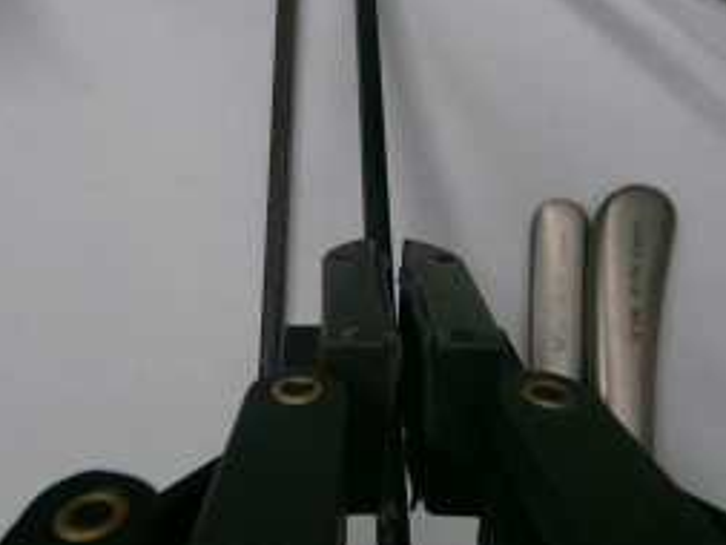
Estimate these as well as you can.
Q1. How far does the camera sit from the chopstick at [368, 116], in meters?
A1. 0.169

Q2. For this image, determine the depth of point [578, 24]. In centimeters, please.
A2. 17.5

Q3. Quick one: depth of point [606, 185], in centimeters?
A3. 15.7

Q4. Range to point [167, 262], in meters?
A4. 0.160

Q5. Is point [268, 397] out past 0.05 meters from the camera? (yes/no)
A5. Yes

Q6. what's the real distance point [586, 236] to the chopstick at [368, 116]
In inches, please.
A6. 2.5

